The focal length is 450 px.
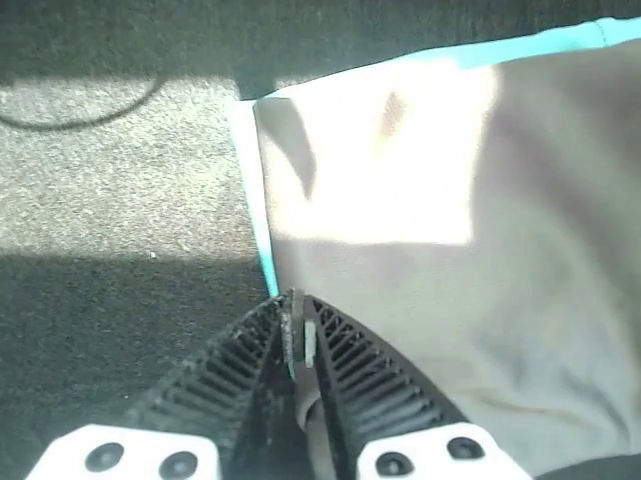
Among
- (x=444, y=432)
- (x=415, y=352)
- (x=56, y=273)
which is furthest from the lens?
(x=56, y=273)

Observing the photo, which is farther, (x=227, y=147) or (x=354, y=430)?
(x=227, y=147)

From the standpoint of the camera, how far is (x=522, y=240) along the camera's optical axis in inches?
7.16

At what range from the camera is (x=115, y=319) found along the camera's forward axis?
20.2cm

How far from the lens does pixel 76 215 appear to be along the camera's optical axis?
197 mm

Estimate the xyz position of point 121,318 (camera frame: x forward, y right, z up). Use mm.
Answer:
(202, -86, -38)

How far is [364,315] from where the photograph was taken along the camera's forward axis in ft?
0.50

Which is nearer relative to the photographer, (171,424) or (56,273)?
(171,424)

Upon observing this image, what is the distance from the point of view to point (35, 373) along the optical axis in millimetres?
202

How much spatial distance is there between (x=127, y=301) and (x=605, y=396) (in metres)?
0.20

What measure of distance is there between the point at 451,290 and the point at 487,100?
0.08 metres

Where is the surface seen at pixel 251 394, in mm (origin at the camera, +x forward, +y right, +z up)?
(85, -12, -30)

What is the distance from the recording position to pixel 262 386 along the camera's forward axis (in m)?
0.09

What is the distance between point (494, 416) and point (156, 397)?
120mm

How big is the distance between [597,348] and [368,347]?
12.6cm

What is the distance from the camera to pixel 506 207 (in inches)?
7.14

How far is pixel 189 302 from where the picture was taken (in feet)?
0.66
